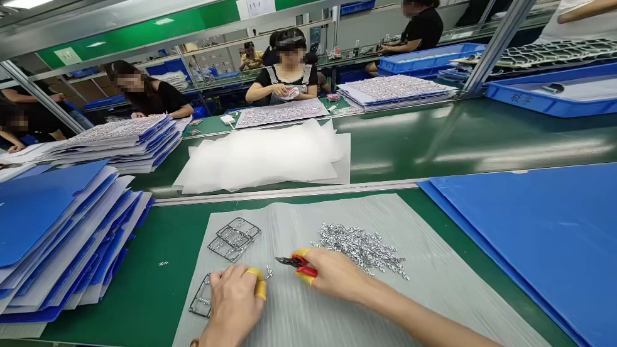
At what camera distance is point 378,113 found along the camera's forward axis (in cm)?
116.9

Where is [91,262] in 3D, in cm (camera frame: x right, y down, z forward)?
(-46.0, 25.8, 30.5)

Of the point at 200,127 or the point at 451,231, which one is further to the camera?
the point at 200,127

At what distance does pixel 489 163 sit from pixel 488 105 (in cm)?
44.4

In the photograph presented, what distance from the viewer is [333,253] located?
0.33m

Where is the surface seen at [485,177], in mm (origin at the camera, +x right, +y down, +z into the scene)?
(408, 16, 610)

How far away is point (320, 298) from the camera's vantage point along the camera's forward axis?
1.135ft

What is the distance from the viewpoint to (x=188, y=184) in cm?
61.7

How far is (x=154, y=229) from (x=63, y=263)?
0.22 m

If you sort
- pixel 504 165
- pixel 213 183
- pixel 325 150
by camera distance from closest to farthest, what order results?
pixel 213 183 → pixel 325 150 → pixel 504 165

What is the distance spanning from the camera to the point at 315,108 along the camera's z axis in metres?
1.17

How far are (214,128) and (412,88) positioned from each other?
1091 mm

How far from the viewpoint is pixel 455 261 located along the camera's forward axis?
0.44 meters

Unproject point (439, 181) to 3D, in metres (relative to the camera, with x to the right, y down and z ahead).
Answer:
(0.317, 0.030, 0.609)

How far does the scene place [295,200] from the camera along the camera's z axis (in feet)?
1.74

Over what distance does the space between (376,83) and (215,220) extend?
4.458 ft

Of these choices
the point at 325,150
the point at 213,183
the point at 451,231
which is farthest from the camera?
the point at 325,150

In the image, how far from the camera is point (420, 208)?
1.810 feet

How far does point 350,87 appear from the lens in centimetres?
131.2

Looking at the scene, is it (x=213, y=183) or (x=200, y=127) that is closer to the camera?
(x=213, y=183)

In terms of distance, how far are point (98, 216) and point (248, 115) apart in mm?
1067

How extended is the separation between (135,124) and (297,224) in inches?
41.16
